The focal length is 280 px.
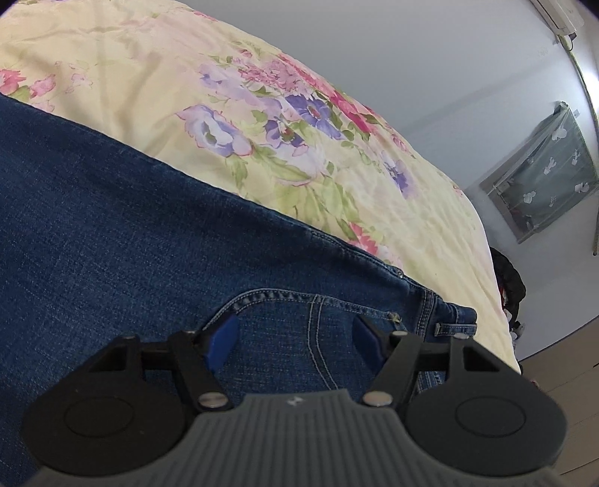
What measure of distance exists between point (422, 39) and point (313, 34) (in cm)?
62.7

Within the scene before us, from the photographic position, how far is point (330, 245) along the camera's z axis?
0.21 metres

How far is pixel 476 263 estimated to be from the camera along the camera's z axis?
47.2 centimetres

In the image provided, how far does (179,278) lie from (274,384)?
0.269ft

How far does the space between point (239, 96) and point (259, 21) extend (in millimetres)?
1511

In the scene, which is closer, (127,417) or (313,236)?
(127,417)

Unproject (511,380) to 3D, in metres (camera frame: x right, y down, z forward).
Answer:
(0.057, 0.034, 0.052)

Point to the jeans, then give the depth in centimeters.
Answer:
(124, 232), 14.6 centimeters

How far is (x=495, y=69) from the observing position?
1.09m

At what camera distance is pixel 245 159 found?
0.24 metres

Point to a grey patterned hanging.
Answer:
(543, 179)

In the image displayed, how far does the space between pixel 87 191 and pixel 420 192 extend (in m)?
0.51

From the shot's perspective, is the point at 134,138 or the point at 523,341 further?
the point at 523,341

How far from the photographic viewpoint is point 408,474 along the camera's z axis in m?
0.03

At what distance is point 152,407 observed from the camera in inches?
1.97

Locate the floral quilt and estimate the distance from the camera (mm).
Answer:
(337, 179), 311 mm

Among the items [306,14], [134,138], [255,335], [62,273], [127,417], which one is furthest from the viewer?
[306,14]

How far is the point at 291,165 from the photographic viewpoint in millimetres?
270

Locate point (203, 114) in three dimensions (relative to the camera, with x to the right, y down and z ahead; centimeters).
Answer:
(-9.0, -13.3, 23.8)

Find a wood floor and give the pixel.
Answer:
(569, 359)

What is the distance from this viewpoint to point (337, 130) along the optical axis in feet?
1.33
